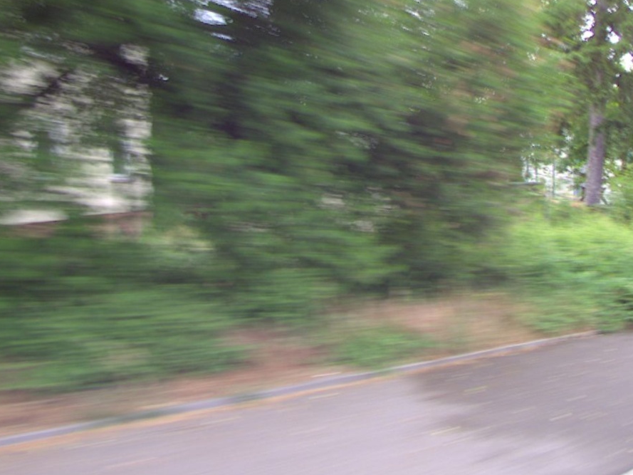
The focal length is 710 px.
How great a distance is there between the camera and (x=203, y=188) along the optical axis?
18.8ft

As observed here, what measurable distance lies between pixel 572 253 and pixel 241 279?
552 centimetres

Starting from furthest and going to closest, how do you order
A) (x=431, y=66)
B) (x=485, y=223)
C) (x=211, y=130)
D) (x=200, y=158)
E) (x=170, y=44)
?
(x=485, y=223), (x=431, y=66), (x=211, y=130), (x=200, y=158), (x=170, y=44)

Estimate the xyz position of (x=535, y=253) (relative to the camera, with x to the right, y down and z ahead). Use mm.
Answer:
(2808, 197, 9138)

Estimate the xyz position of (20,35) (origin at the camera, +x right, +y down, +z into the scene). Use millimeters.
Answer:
(-1961, -1283, 4602)

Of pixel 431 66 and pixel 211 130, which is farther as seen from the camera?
pixel 431 66

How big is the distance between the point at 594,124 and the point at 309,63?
23.0m

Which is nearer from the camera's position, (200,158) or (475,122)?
(200,158)

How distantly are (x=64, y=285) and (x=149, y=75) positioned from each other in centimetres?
185

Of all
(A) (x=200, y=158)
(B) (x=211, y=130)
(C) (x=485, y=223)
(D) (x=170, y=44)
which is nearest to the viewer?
(D) (x=170, y=44)

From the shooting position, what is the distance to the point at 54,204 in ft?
15.2

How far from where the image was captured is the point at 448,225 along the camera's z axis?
7.62 meters

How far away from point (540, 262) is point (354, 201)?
3628 mm

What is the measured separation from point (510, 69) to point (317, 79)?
79.8 inches

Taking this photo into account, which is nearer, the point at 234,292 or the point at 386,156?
the point at 234,292

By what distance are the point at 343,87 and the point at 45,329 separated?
309 cm

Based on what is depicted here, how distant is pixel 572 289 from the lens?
8169 mm

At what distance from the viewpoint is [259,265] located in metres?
6.34

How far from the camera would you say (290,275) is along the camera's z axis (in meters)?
6.24

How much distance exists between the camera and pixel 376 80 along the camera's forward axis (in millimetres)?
6588

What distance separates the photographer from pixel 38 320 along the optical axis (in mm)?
4766

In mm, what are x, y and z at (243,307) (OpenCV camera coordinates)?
(-622, 564, 5958)

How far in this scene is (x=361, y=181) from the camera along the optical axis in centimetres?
733
